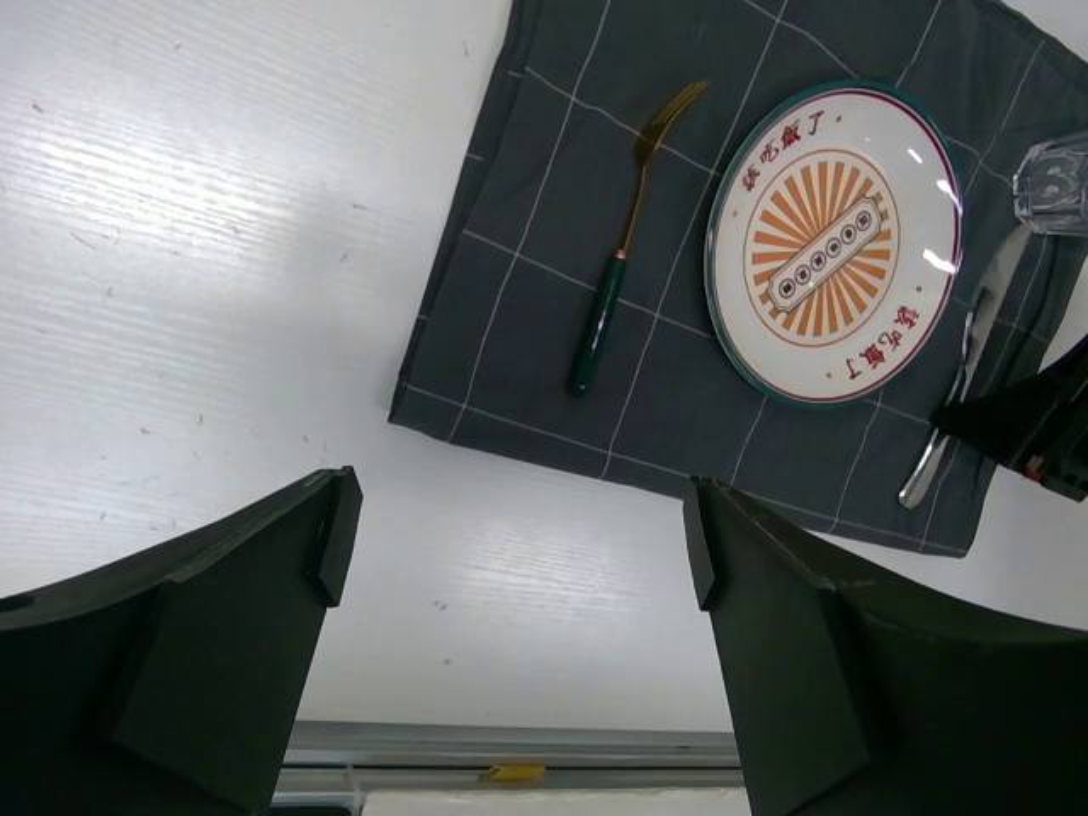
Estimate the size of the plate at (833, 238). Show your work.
Actual span ≈ 19.5 cm
Opposite edges: (833, 85), (833, 402)
Span in pixels = 402 - 85 = 317 px
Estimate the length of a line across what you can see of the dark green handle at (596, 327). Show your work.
Actual span ≈ 8.5 cm
Opposite edges: (577, 395), (619, 253)
Span in pixels = sqrt((619 - 577)^2 + (395 - 253)^2) = 148 px
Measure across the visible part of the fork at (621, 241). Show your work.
Actual span ≈ 17.5 cm
Opposite edges: (568, 379), (681, 89)
Span in pixels = sqrt((681 - 568)^2 + (379 - 89)^2) = 311 px
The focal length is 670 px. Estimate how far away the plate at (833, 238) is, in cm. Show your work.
Depth = focal length * actual span / span in pixels = 670 * 19.5 / 317 = 41.2 cm
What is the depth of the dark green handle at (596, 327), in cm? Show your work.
Depth = focal length * actual span / span in pixels = 670 * 8.5 / 148 = 38.5 cm
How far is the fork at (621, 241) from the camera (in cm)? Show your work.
Depth = focal length * actual span / span in pixels = 670 * 17.5 / 311 = 37.7 cm
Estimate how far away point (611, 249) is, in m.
0.386
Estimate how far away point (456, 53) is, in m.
0.336
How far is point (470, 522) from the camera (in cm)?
40.1
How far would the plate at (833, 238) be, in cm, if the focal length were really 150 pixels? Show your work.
Depth = focal length * actual span / span in pixels = 150 * 19.5 / 317 = 9.2 cm
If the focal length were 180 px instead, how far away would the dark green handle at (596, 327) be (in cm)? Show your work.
Depth = focal length * actual span / span in pixels = 180 * 8.5 / 148 = 10.3 cm
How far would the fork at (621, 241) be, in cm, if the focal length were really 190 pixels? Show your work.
Depth = focal length * actual span / span in pixels = 190 * 17.5 / 311 = 10.7 cm
